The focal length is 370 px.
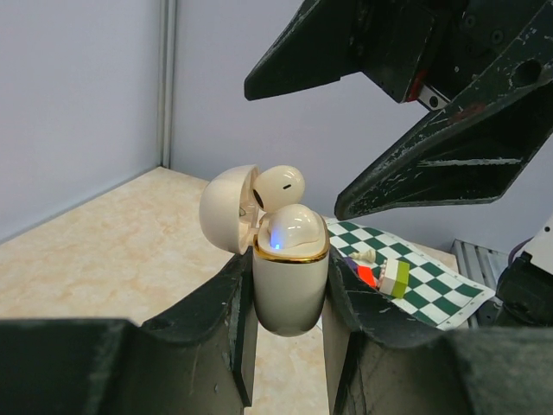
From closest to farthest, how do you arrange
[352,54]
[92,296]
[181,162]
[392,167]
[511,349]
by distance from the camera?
[511,349] → [392,167] → [352,54] → [92,296] → [181,162]

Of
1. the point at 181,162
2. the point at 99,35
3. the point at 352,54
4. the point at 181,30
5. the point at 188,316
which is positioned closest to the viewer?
the point at 188,316

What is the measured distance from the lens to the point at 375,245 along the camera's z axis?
747 mm

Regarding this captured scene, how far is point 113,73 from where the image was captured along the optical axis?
73.5 cm

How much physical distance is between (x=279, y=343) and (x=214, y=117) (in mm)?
581

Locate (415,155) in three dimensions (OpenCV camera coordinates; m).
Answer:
(0.051, -0.019, 0.136)

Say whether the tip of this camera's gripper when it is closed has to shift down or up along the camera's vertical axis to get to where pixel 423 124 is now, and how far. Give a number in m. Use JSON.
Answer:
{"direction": "up", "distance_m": 0.050}

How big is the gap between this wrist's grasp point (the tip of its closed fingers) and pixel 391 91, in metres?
0.120

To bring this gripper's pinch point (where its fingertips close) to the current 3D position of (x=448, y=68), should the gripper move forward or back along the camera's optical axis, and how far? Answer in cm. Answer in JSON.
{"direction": "forward", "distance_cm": 3.2}

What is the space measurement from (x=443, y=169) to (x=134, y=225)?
0.612 metres

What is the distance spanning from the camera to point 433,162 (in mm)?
144

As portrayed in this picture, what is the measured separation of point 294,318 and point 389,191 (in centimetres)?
7.2

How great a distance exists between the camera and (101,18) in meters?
0.673

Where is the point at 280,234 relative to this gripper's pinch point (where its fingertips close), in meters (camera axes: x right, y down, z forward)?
(-0.004, -0.012, -0.044)

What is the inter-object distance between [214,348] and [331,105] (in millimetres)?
776

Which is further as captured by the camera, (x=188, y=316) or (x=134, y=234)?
(x=134, y=234)

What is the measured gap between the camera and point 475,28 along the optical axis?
159mm

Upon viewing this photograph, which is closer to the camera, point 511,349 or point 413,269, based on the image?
point 511,349

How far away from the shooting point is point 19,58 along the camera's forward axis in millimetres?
554

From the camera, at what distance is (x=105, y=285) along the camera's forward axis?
52.8 centimetres

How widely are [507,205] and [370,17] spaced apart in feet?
2.324

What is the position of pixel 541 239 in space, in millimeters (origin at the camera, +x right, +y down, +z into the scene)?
(334, 40, 456)

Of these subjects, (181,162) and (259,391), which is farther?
(181,162)

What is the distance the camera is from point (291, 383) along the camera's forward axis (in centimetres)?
43.3

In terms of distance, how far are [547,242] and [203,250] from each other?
500 millimetres

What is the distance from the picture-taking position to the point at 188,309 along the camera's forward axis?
0.277ft

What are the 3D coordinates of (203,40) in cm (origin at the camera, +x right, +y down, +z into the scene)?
(-16.1, -36.8, 82.4)
